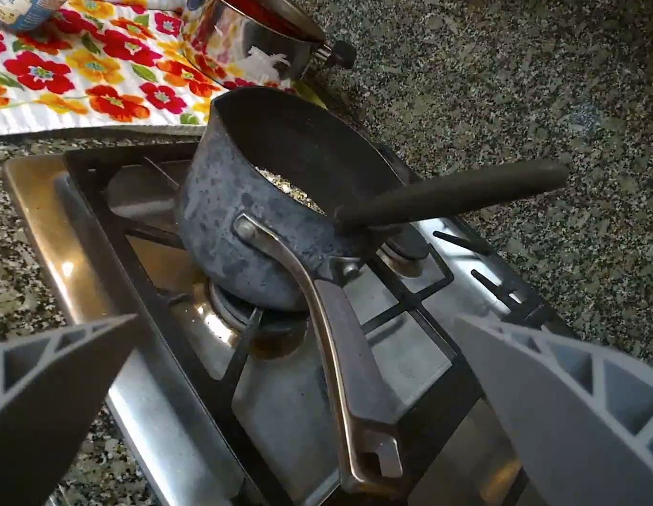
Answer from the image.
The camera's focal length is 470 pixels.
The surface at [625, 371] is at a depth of 0.077 m.
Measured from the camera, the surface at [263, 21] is 0.526 m away.
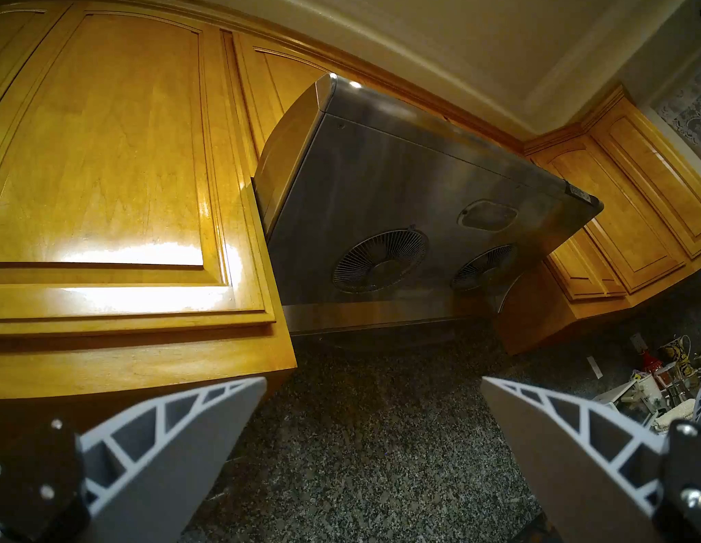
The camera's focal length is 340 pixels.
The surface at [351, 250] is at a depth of 0.624 m.
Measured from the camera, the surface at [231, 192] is 0.513 m away.
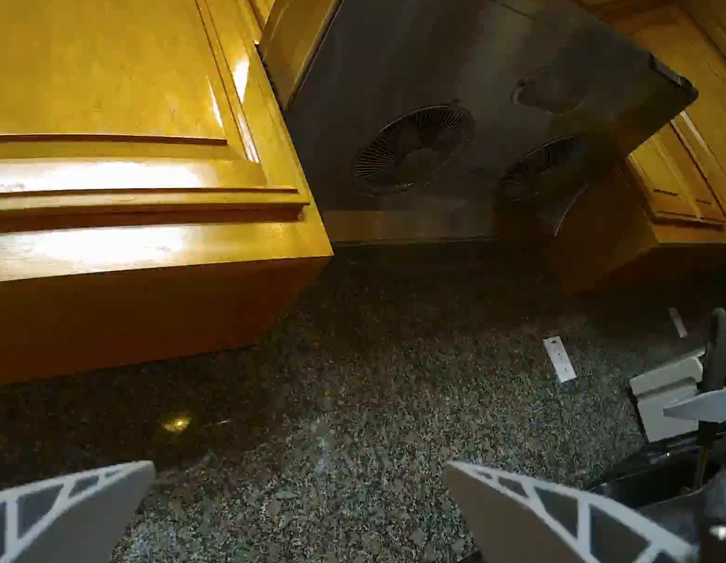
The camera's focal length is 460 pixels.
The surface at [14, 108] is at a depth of 0.379 m.
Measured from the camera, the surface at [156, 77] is 0.488 m away.
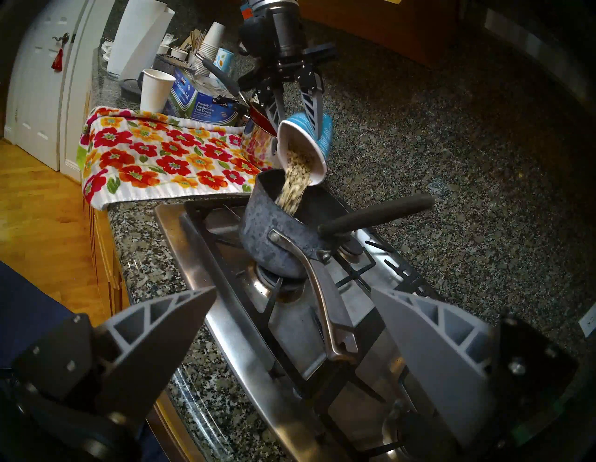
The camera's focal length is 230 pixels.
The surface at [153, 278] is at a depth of 0.256 m.
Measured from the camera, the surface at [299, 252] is 0.246 m away.
